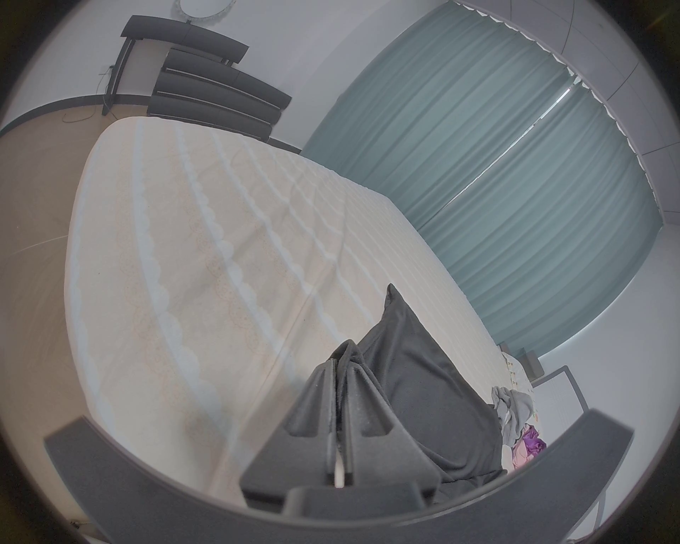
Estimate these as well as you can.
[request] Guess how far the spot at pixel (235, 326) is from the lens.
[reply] From where the picture was taken, the spot at pixel (235, 326) is about 14.6 cm away.
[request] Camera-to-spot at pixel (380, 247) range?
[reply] From the viewpoint of this photo, the spot at pixel (380, 247) is 48.5 cm away.
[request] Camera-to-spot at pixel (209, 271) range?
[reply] As far as I can tell, the spot at pixel (209, 271) is 15.6 cm from the camera.
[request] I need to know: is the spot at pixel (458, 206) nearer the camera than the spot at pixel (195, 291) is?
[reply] No.
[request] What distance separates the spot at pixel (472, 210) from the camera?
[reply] As far as I can tell, the spot at pixel (472, 210) is 123.3 cm from the camera.
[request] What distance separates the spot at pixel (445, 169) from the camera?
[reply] The distance from the camera to the spot at pixel (445, 169) is 126.3 cm.
